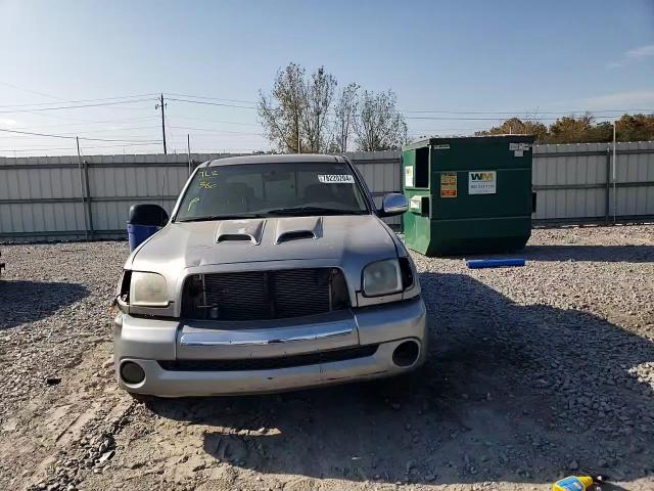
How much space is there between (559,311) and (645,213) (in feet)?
38.4

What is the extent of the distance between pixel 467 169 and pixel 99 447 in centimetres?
793

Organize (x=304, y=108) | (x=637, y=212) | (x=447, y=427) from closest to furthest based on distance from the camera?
(x=447, y=427) → (x=637, y=212) → (x=304, y=108)

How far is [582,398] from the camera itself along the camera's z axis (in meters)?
3.43

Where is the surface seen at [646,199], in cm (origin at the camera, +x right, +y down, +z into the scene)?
(941, -134, 1466)

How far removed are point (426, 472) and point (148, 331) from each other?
175 centimetres

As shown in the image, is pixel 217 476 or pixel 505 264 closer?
pixel 217 476

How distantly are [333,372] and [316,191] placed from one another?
200cm

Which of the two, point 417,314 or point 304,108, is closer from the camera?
point 417,314

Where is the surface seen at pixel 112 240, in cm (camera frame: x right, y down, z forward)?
(-644, -14, 1498)

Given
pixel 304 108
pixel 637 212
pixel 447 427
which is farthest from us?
pixel 304 108

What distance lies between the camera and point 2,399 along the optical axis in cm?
382

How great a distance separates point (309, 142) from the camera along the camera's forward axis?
2762 cm

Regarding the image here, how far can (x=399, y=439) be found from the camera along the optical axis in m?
3.06

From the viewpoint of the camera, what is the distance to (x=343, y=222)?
12.4 feet

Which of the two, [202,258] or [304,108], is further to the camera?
[304,108]

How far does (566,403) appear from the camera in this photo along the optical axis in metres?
3.38

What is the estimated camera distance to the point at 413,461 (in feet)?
9.27

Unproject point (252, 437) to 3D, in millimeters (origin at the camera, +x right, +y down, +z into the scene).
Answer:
(-466, 1206, 3135)

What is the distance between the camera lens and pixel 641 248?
10.1 meters

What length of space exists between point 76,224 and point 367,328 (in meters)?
14.6

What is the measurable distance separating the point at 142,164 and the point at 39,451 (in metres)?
13.1

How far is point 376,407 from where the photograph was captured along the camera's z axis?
136 inches
